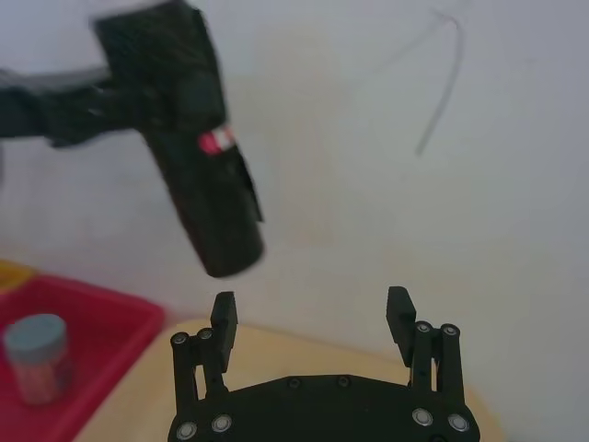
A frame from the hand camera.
<question>Looking at this photo, what's the depth of the bag @ column 189, row 146?
Options: 89 mm | 359 mm | 178 mm | 44 mm</question>
<answer>178 mm</answer>
<question>how far between pixel column 388, row 55 and the bag @ column 189, row 146
Options: 167 mm | 318 mm</question>
<answer>167 mm</answer>
<question>Who's closer to the camera, pixel column 494, row 15 or pixel column 539, row 372?
Options: pixel column 494, row 15 | pixel column 539, row 372</question>
<answer>pixel column 494, row 15</answer>
